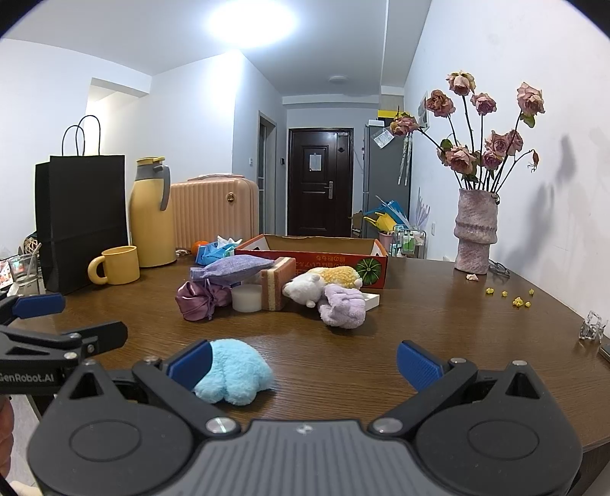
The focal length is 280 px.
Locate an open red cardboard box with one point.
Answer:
(313, 252)

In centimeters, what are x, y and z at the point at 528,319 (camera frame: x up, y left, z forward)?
(-8.5, -43.6, 42.3)

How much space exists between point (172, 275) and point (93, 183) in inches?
13.06

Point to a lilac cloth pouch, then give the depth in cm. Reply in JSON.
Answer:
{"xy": [231, 269], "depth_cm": 44.3}

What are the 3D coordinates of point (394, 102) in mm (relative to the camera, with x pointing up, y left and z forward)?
(2443, -1256, 3335)

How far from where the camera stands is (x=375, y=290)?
0.586 meters

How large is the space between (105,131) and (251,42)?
253.2 centimetres

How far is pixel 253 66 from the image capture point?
2.998 metres

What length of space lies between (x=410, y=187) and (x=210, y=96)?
2.617 metres

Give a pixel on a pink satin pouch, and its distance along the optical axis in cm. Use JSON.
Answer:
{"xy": [200, 300], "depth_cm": 42.5}

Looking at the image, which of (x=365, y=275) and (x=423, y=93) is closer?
(x=365, y=275)

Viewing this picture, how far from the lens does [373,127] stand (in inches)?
116.85

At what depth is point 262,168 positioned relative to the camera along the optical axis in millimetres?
4084

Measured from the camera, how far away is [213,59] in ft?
8.486

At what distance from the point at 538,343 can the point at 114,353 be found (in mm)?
641

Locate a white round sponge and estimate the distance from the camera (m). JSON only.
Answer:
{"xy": [247, 298], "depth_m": 0.469}

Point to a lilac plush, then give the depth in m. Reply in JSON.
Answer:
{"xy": [343, 305], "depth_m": 0.391}

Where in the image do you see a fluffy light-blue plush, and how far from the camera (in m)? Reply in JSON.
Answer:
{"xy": [236, 372], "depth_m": 0.256}

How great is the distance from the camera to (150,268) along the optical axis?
0.718m

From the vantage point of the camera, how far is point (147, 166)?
0.666 metres

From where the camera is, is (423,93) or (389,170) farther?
(389,170)

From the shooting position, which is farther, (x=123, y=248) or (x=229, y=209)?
(x=229, y=209)

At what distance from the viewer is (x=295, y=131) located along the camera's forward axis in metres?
4.807
